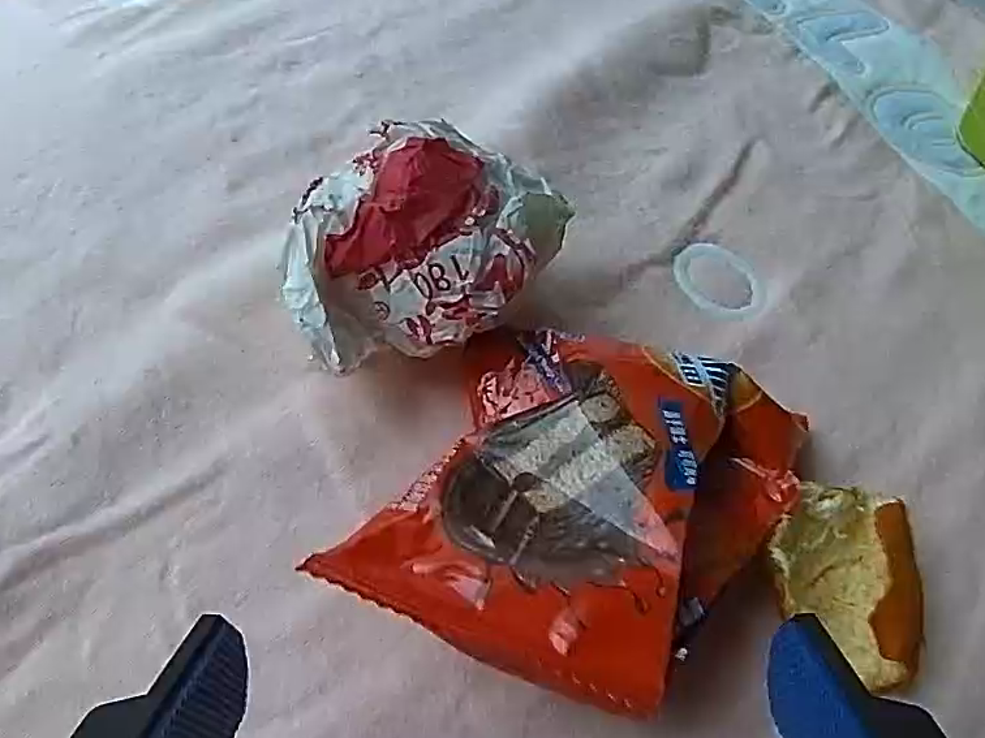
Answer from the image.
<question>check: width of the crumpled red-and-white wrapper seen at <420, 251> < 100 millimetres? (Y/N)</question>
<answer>Y</answer>
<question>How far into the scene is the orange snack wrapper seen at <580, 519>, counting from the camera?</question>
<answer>139 millimetres</answer>
